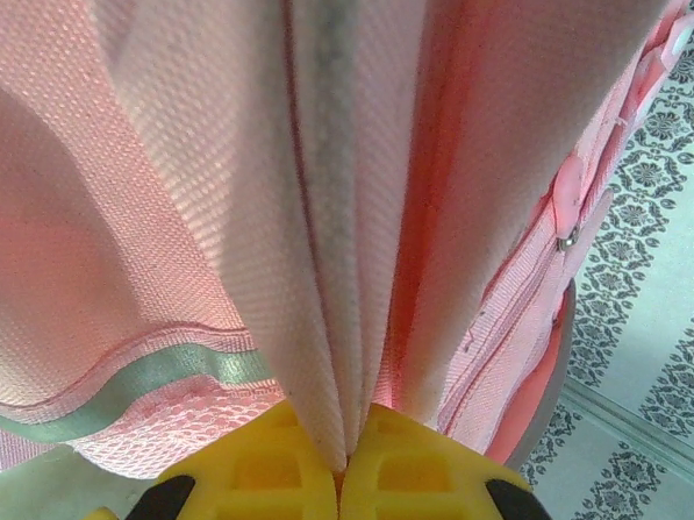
<question>From this vantage point, how far off is the surface at (323, 253)?</question>
<answer>Approximately 6.2 centimetres</answer>
<question>Depth reading at the surface at (329, 469)?</question>
<answer>Approximately 6.6 centimetres</answer>
<question>From the camera, how far is the surface at (307, 276)?</question>
<answer>Approximately 6.3 centimetres</answer>
